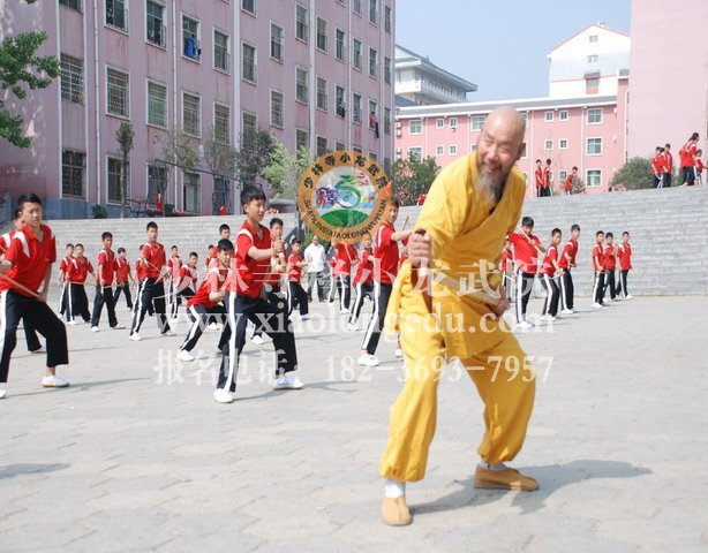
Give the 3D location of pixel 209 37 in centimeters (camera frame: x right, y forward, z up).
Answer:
(-636, 3462, 1052)

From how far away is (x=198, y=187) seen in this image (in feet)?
111

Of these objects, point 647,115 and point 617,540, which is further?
point 647,115

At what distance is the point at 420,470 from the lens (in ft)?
11.4

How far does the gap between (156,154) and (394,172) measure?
49.9ft

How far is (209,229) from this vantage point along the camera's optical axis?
2567 centimetres

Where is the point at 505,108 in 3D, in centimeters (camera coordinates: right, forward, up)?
(70, 366, 78)

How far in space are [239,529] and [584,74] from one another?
81.3m

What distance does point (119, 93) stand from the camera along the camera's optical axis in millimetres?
30281

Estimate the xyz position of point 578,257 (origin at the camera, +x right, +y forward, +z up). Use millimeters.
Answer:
(6477, 22750, 549)

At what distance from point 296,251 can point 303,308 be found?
104 inches

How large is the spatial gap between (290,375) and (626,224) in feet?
60.0

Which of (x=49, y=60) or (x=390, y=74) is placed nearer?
(x=49, y=60)

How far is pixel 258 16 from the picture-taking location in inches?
1489

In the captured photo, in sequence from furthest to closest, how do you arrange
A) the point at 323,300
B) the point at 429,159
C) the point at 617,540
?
the point at 429,159 > the point at 323,300 > the point at 617,540

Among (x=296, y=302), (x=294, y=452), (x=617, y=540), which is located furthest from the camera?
(x=296, y=302)

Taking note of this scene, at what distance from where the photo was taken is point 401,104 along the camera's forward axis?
252 feet

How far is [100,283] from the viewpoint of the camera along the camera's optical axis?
1459 centimetres

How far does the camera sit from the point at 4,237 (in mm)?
8633

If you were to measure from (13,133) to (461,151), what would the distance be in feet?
168

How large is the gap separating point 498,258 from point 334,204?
17.0m

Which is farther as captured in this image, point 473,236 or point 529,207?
point 529,207

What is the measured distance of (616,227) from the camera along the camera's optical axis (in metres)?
23.4
